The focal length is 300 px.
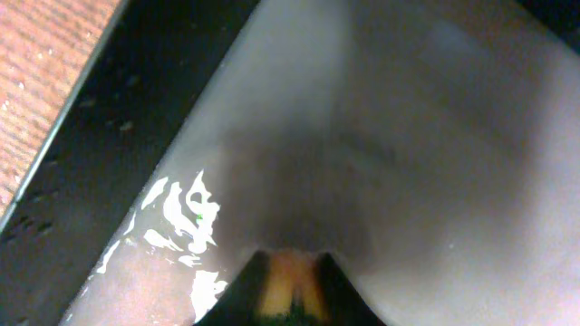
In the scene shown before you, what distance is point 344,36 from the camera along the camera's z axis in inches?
3.43

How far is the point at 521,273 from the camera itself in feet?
0.338

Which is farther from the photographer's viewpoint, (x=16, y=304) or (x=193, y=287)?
(x=193, y=287)

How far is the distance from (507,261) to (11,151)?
0.550ft

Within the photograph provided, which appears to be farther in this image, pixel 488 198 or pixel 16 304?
pixel 488 198

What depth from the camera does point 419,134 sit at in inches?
3.67

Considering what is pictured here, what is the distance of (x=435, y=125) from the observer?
9.3cm

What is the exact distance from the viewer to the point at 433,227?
99 mm

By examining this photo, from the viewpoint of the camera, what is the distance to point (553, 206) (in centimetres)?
9.9

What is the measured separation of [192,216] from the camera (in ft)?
0.314

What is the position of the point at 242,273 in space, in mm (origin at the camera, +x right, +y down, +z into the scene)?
(-13, 28, 76)

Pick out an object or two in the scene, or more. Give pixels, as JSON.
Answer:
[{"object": "sponge", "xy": [292, 281]}]

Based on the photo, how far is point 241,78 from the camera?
89 mm

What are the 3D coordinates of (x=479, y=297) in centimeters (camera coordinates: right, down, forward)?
(6.7, 4.8, 10.4)

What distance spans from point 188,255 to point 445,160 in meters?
0.090

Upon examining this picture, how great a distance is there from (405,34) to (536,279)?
0.097 meters

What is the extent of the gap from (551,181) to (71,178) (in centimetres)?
13.8
